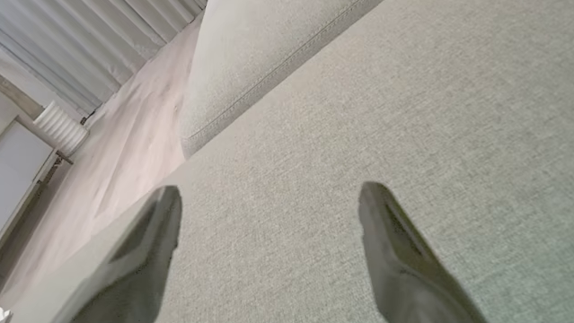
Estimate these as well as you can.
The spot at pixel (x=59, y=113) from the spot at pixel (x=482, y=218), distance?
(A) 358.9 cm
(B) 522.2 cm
(A) 358.9 cm
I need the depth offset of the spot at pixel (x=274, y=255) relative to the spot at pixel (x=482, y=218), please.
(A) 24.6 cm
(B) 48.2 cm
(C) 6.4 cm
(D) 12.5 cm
(C) 6.4 cm
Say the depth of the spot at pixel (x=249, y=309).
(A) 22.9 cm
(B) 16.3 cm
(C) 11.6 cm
(A) 22.9 cm
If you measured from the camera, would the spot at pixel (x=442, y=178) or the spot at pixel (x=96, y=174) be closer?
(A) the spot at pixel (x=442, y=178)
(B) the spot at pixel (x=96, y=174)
(A) the spot at pixel (x=442, y=178)
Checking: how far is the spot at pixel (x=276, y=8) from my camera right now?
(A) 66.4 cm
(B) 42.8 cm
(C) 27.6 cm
(A) 66.4 cm
